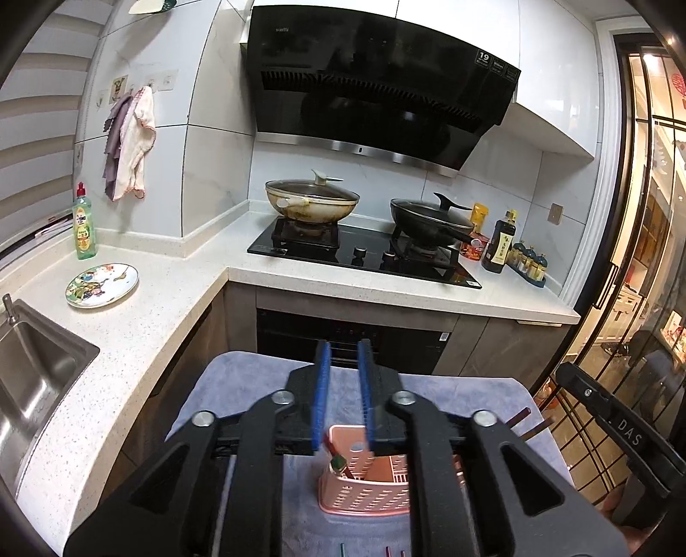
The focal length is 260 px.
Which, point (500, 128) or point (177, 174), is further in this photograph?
point (500, 128)

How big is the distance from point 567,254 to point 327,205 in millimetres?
1078

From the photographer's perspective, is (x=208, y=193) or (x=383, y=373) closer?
(x=383, y=373)

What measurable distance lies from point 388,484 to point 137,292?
1.893ft

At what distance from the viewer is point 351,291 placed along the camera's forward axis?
677 millimetres

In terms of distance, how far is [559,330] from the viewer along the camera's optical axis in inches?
31.89

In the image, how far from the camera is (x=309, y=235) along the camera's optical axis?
89.4cm

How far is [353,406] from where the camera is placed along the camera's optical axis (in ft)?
1.337

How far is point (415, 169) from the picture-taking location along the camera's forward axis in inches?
43.23

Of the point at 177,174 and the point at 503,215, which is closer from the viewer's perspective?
the point at 177,174

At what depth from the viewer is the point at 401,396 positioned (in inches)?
3.08

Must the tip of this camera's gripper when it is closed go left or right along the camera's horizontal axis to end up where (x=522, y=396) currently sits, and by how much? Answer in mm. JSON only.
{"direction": "right", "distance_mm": 398}

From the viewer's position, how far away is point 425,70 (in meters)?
0.612

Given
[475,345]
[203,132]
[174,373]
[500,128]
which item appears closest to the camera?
[174,373]

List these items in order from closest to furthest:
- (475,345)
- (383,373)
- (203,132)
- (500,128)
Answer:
(383,373)
(203,132)
(475,345)
(500,128)

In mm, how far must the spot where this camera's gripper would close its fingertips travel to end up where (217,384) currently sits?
375

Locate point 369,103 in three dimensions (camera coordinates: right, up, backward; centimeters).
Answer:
(9.4, 65.0, -82.6)

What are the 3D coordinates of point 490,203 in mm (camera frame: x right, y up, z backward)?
(750, 383, -1168)

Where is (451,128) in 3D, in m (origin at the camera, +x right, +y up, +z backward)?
(0.425, 0.590, -0.861)

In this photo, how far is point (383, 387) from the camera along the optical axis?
0.087m

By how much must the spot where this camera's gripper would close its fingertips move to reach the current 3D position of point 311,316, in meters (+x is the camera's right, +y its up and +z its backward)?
(-0.090, -0.072, -0.593)

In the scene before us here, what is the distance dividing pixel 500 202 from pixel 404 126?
67.2cm

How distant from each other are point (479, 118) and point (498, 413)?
902 mm

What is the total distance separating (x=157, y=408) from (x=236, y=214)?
81.5 centimetres

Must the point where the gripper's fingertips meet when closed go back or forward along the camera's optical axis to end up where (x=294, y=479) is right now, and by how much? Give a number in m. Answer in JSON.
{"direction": "forward", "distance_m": 0.142}

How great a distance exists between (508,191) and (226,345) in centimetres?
144.9

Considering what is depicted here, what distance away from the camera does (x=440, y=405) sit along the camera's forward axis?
42.5cm
